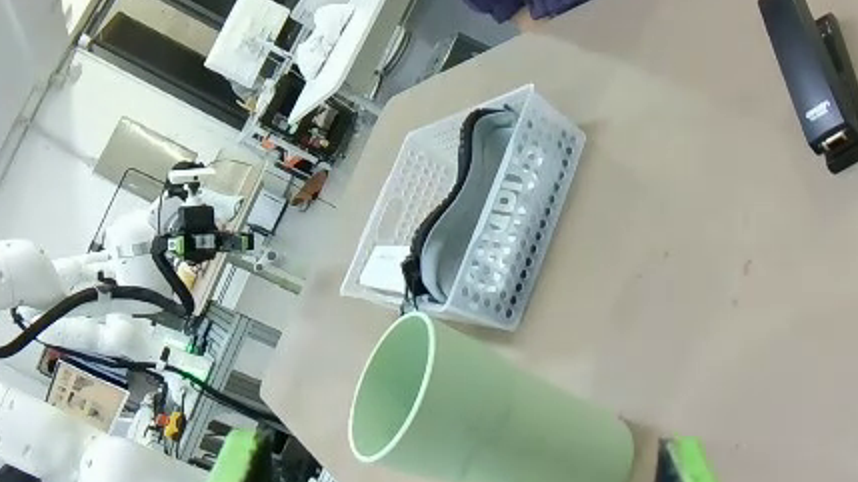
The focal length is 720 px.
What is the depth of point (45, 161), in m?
5.354
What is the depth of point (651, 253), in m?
0.495
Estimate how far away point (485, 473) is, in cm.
38.0
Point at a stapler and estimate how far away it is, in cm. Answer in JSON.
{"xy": [819, 75], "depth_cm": 35.5}
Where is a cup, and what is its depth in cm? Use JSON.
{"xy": [489, 423], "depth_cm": 36.8}
